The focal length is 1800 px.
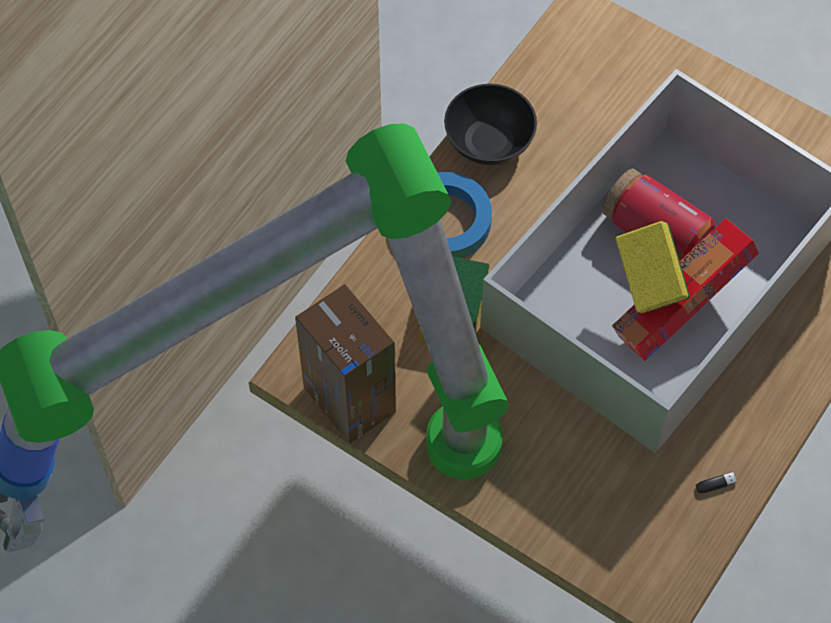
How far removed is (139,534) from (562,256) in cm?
105.2

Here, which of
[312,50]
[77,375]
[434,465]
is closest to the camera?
[77,375]

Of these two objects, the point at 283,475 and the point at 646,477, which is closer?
the point at 646,477

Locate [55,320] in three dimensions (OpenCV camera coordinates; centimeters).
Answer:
(-47.4, 1.2, 237.2)

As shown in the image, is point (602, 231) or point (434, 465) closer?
point (434, 465)

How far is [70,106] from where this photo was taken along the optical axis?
211.2cm

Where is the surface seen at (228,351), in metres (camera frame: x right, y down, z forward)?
(-0.312, 0.067, 2.992)

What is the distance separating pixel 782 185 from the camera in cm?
221.5

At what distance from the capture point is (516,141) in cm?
228.2

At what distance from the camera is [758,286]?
2190 mm

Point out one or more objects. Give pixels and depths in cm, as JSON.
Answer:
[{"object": "bowl", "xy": [490, 124], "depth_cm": 229.9}, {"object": "jar", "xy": [654, 206], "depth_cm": 215.9}]

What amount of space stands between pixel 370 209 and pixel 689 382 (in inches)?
24.53

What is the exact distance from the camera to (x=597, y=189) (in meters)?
2.210

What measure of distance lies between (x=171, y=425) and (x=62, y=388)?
143.0 centimetres

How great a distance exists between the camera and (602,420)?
2.109 m

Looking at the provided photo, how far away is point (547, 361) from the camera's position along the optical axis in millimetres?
2105

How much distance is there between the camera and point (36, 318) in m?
3.118

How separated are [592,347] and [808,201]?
327 millimetres
